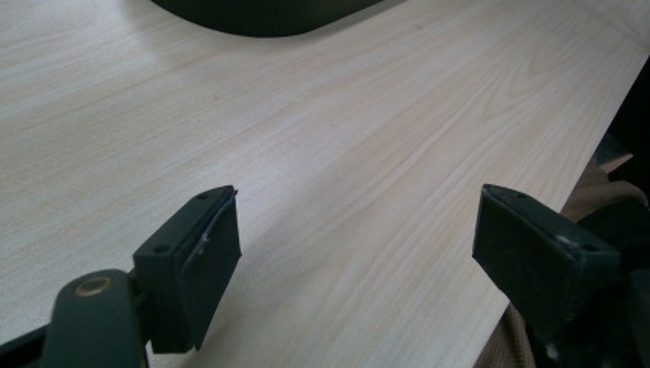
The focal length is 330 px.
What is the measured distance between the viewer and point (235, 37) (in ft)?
0.59

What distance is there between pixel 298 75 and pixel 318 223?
0.09 metres

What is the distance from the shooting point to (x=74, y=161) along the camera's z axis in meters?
0.13

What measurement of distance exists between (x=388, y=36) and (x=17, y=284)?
226 mm

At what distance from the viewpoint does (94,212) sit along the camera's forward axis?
12.4 cm

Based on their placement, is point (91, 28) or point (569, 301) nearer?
point (569, 301)

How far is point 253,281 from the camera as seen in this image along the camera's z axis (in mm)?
130

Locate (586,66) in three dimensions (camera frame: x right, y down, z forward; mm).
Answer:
(231, -104, 291)

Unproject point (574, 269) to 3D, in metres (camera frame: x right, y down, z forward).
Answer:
(0.047, 0.016, 0.063)

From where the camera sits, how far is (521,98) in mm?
239

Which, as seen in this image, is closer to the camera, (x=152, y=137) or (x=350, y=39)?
(x=152, y=137)

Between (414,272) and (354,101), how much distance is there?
0.10 metres

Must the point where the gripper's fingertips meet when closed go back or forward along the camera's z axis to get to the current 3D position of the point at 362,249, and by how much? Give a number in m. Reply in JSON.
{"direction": "forward", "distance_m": 0.037}

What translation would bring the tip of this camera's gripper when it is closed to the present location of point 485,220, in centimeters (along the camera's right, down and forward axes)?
(3.4, 0.2, -2.3)

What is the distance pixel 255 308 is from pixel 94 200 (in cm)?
7.4

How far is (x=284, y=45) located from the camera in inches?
7.46

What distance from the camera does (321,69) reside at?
19.0 centimetres

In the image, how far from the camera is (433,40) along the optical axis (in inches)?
9.30

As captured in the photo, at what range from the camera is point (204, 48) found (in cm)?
17.2

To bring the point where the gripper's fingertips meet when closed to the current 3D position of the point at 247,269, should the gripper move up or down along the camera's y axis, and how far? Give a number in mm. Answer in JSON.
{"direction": "down", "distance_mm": 26}

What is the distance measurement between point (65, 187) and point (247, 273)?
0.248 feet

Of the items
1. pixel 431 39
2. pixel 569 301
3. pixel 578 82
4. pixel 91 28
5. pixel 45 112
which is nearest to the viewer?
pixel 569 301

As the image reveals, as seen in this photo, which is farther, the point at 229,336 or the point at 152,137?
the point at 152,137

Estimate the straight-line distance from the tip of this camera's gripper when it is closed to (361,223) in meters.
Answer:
0.04

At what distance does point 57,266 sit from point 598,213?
0.37m

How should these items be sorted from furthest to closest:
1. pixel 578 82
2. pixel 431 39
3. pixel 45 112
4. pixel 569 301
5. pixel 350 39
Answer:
1. pixel 578 82
2. pixel 431 39
3. pixel 350 39
4. pixel 45 112
5. pixel 569 301

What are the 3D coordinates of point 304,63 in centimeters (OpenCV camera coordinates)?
(-1.2, -6.8, 18.8)
